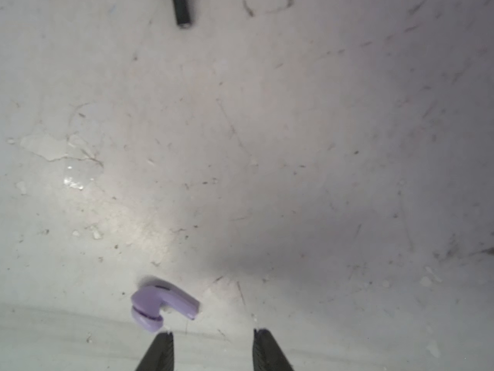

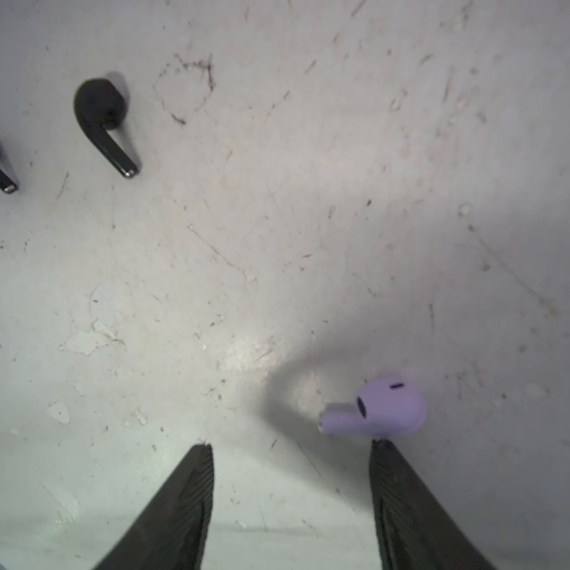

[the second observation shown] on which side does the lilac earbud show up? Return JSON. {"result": "right"}
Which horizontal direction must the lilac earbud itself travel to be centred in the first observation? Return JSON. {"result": "right"}
